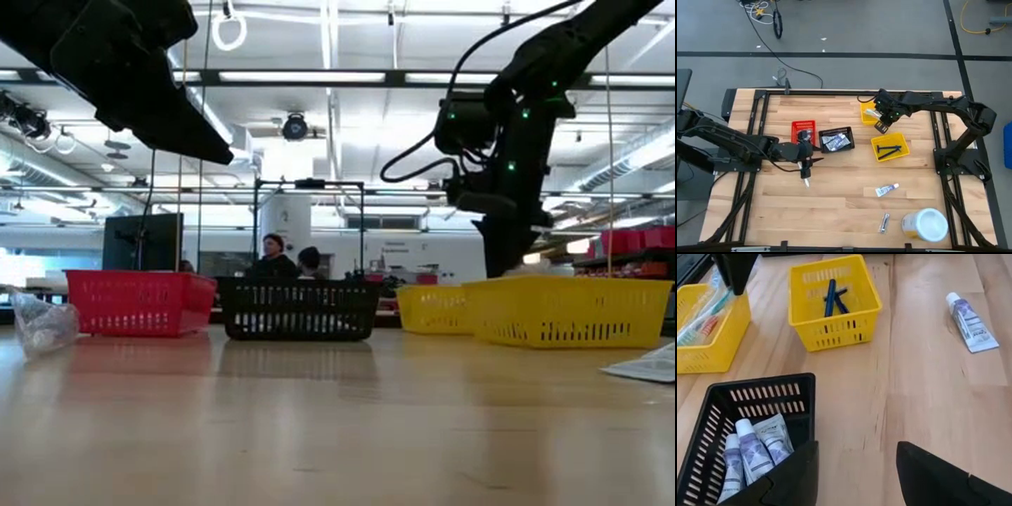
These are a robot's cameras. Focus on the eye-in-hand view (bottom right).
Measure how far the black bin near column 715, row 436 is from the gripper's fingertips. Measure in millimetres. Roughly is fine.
About 205 mm from the black bin near column 715, row 436.
